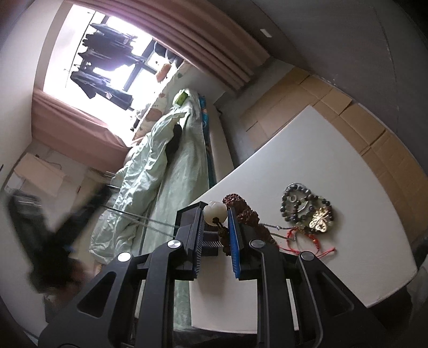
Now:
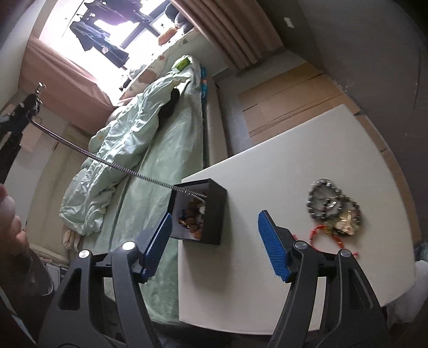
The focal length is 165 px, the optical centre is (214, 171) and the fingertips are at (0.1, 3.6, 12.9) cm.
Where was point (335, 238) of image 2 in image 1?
[309, 236]
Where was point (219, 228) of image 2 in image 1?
[215, 242]
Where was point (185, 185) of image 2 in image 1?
[185, 210]
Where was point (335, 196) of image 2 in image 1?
[305, 196]
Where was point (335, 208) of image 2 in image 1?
[306, 208]
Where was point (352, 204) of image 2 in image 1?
[321, 202]
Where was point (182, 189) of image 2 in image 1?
[184, 214]
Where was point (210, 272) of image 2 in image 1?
[212, 280]
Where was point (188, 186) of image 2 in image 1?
[187, 211]
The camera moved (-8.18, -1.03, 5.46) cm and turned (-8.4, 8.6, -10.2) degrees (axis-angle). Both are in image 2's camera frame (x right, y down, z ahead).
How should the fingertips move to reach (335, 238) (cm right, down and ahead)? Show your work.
Same point in image 1: (309, 236)
Lens distortion: too large to triangulate
Depth by eye ≈ 17.5 cm
Right of the camera ≈ 17.4 cm
Down from the camera ≈ 9.6 cm
Offset = (right, down, depth) - fingertips = (17.4, 9.6, 17.5) - (0.1, 3.6, 12.9) = (17.3, 6.0, 4.6) cm
Is that point where the fingertips would close? no
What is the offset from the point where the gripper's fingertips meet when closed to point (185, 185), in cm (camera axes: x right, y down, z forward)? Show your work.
Same point in image 1: (185, 210)
Lens distortion: small
With the camera's turn undone = (185, 210) rotated by (8.4, -8.6, 10.2) degrees = (155, 178)
Shift in x = 155 - 185 = -30 px
Pixels from centre = 155 - 214 = -59 px
Depth = (focal length * move right - pixels from centre * move ahead) / shift = (165 * (-8.18) - (-59) * 5.46) / (-30) = (-1349.7 - (-322.14)) / (-30) = -1027.56 / (-30) = 34.3 cm
Right of the camera = (x - centre x) * depth / focal length = (185 - 214) * 34.3 / 165 = -6.0 cm
Down from the camera = (y - centre y) * depth / focal length = (185 - 171) * 34.3 / 165 = 2.9 cm
Offset = (right, down, depth) - fingertips = (-6.0, 2.9, 34.3) - (0.1, 3.6, 12.9) = (-6.1, -0.7, 21.4) cm
Is that point where the fingertips would close? no
